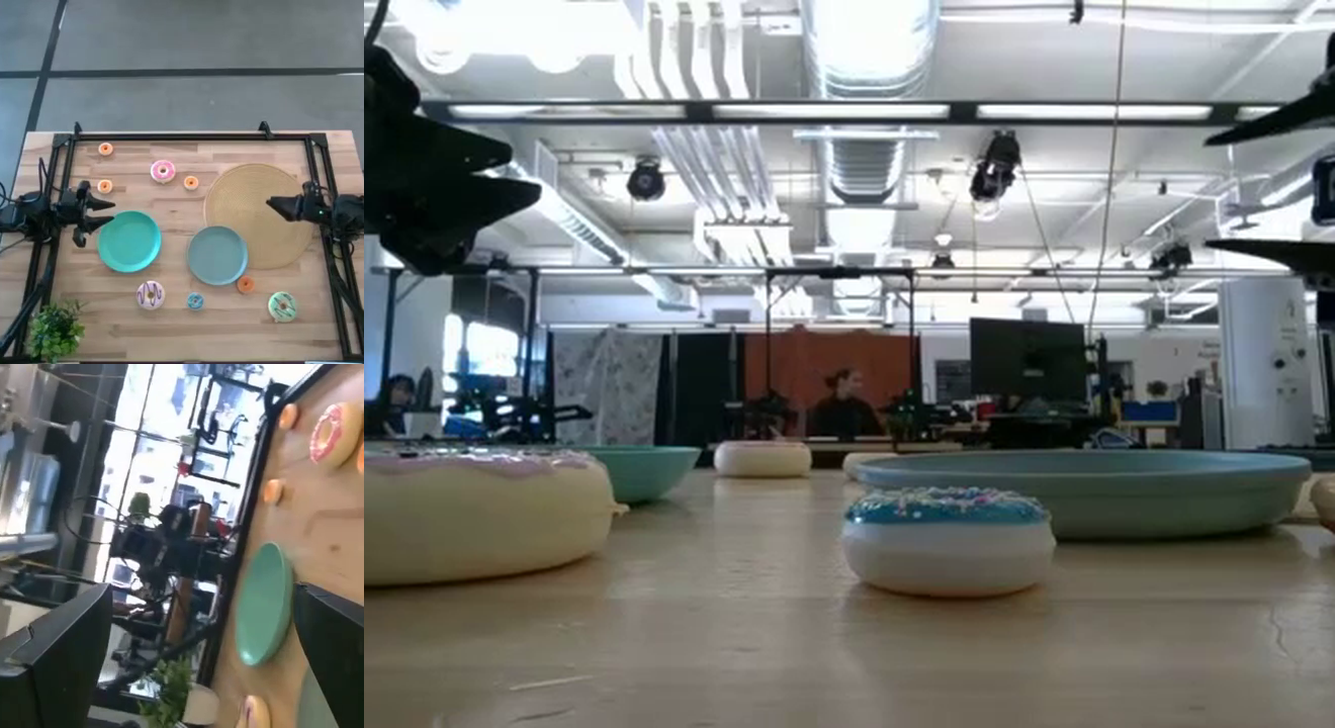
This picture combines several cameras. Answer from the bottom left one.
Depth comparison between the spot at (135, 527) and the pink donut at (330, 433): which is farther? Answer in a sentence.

Of the spot at (135, 527) and the pink donut at (330, 433), the one farther from the camera is the spot at (135, 527).

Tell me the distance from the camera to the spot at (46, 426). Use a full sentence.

The distance from the camera to the spot at (46, 426) comes out to 3.85 m.

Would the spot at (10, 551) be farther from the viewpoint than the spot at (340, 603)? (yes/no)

Yes

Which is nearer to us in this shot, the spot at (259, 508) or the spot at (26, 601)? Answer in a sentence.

Of the spot at (259, 508) and the spot at (26, 601), nearest the camera position is the spot at (259, 508).

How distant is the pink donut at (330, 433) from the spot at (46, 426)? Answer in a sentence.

In the real scene, the spot at (46, 426) and the pink donut at (330, 433) are separated by 4.08 m, point to point.

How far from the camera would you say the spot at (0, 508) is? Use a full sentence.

The distance from the camera to the spot at (0, 508) comes out to 3.49 m.

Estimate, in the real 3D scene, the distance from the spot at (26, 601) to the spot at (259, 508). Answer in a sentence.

The 3D distance between the spot at (26, 601) and the spot at (259, 508) comes to 3.60 m.

